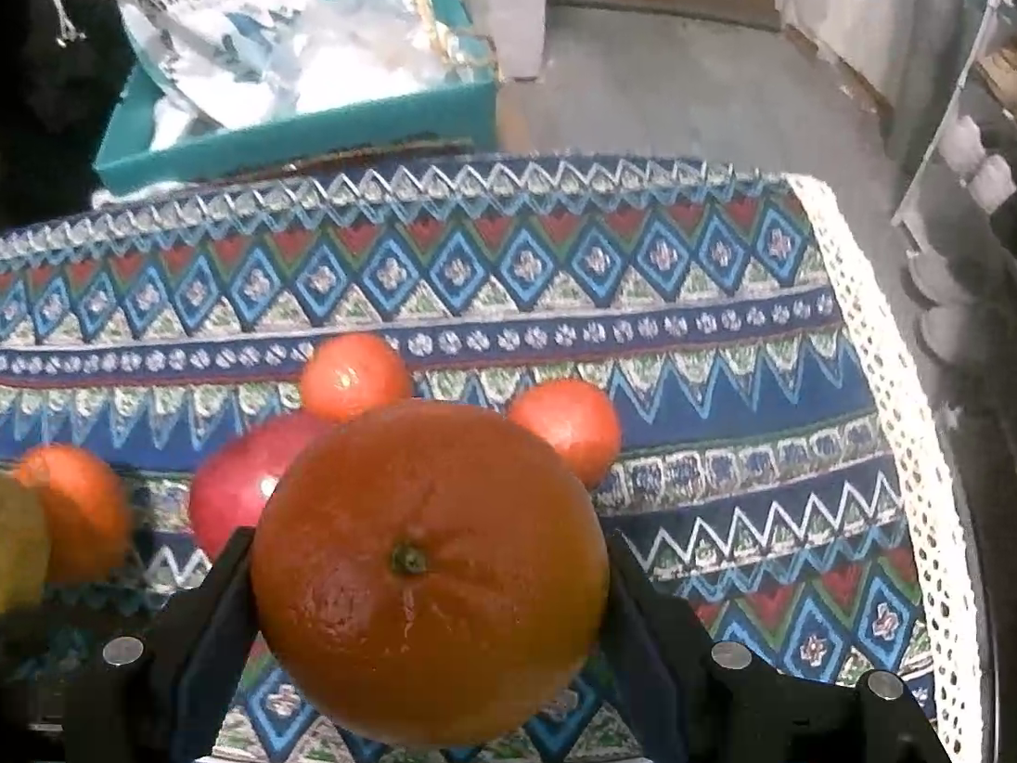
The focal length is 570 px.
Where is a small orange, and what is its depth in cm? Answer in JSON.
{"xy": [567, 412], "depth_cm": 20.7}
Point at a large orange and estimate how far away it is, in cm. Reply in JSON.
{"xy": [428, 559], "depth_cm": 8.0}
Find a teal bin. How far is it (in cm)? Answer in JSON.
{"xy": [458, 115], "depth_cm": 42.1}
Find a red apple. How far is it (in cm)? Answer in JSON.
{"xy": [237, 480], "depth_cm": 18.1}
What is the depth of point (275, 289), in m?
0.293
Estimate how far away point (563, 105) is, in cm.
97.8
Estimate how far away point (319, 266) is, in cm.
29.4
